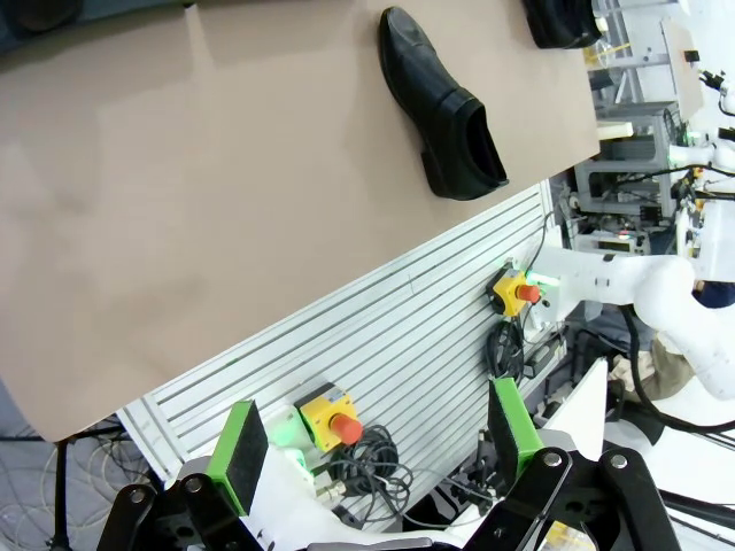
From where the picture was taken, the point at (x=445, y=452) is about 0.89 m away.
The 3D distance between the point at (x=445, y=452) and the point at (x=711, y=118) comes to 3.62 m.
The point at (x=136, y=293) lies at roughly 0.35 m from the camera.
